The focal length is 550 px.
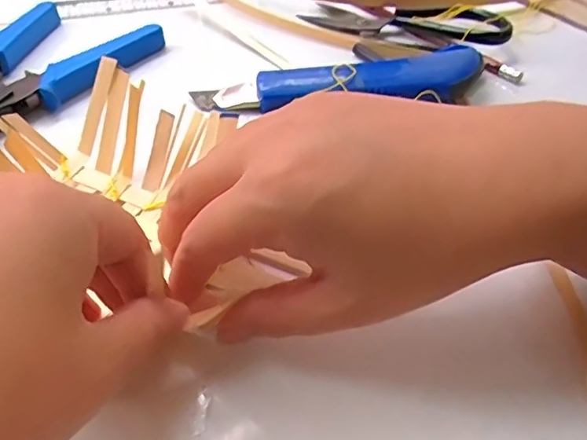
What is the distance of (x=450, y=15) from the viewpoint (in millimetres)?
400

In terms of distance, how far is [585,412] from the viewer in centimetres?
19.7

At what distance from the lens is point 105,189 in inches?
10.81

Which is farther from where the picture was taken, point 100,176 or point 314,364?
point 100,176

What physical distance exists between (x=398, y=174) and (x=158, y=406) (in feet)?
0.390

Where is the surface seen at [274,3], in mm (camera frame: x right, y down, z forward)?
(-15, -175, 441)

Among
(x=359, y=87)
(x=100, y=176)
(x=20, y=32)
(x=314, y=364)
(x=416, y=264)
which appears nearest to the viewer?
(x=416, y=264)

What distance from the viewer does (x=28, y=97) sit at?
0.328m

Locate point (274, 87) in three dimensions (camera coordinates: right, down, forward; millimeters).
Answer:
(-11, -78, 322)

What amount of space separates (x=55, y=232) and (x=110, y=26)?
32.2 centimetres

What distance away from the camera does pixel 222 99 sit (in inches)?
13.14

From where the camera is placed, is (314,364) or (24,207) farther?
(314,364)

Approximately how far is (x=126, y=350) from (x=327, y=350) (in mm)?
88

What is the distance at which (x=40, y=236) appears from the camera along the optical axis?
127 mm

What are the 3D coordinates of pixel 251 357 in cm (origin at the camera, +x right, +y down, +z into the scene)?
(-1.7, 5.4, 21.4)

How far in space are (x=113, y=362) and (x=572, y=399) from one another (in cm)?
16.2

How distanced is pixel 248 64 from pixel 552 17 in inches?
9.36

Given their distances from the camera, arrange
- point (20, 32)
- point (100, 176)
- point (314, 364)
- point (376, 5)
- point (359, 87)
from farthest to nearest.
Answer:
point (376, 5)
point (20, 32)
point (359, 87)
point (100, 176)
point (314, 364)

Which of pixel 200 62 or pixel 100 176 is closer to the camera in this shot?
pixel 100 176

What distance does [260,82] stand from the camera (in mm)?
326

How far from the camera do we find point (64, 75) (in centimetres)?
33.0

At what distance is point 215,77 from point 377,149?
0.241m

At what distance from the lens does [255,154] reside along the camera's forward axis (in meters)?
0.175
